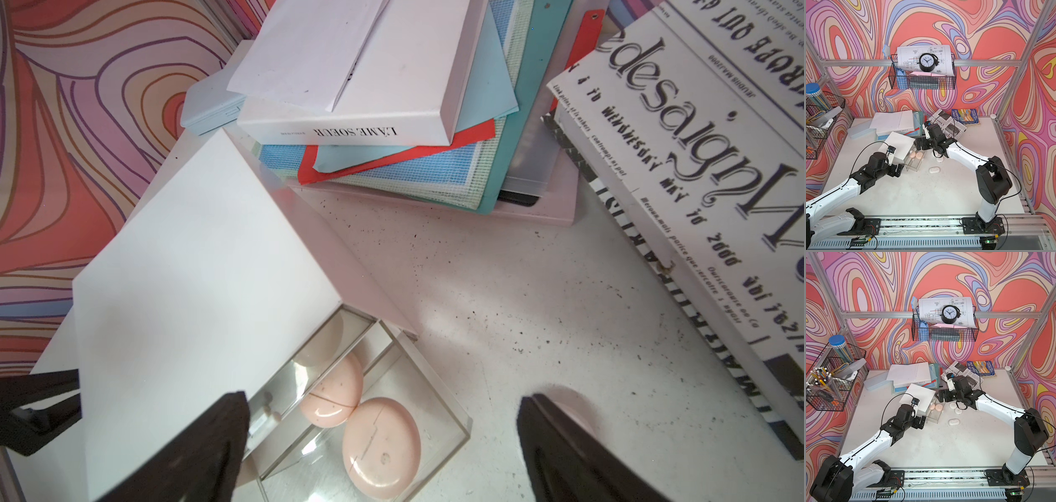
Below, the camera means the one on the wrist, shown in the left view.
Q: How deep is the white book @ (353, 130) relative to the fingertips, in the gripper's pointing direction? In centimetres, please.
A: 24.3 centimetres.
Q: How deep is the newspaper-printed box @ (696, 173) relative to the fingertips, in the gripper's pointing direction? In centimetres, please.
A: 10.7 centimetres.
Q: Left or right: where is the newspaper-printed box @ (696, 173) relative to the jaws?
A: Right.
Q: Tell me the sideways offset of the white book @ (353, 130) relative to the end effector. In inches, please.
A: 1.5 inches to the left.
